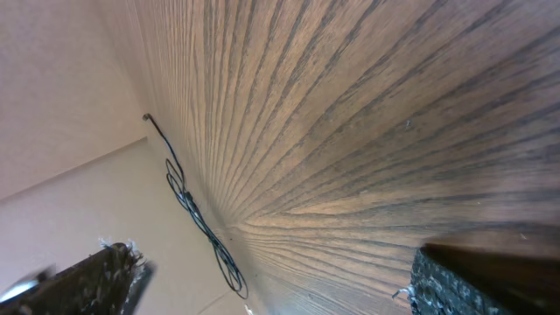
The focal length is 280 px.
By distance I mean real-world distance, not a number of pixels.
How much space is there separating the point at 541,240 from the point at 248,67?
0.115 metres

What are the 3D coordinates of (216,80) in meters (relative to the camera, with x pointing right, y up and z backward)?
(-0.037, 0.045, -0.169)

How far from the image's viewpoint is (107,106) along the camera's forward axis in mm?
645

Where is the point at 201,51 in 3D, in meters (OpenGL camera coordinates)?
(-0.045, 0.061, -0.166)

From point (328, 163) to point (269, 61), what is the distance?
4.7cm

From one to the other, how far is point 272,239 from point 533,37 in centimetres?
21.8

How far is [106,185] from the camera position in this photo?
0.968 m

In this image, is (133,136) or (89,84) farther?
(133,136)

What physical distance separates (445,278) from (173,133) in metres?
0.368

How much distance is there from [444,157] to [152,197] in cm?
104.5

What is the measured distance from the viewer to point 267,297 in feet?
1.361

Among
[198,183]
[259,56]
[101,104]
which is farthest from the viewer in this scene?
[101,104]

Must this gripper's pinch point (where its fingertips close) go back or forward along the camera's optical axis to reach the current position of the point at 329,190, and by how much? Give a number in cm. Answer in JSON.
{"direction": "forward", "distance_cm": 3.0}

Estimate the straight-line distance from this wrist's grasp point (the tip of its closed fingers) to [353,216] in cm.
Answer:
4.1

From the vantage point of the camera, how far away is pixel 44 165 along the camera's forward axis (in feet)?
2.425

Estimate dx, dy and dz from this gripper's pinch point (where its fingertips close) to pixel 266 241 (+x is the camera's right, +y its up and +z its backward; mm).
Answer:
(-10, -44, -165)

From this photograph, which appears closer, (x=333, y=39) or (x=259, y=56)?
(x=333, y=39)

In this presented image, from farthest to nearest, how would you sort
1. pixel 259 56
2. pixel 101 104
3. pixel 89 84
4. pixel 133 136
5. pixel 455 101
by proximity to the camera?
pixel 133 136, pixel 101 104, pixel 89 84, pixel 259 56, pixel 455 101

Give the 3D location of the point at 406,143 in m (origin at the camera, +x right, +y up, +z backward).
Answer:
(0.036, 0.003, -0.079)

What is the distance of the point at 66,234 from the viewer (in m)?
0.899

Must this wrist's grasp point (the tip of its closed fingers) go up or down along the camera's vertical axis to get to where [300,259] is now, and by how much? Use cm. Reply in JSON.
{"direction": "down", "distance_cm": 4.0}

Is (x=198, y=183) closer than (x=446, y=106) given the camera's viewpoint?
No

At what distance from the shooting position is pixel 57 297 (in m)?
0.063

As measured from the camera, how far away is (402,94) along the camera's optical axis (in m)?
0.072

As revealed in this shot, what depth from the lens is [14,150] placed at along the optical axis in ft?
2.042

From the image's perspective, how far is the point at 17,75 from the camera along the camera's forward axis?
45.2cm

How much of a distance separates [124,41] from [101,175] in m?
0.775
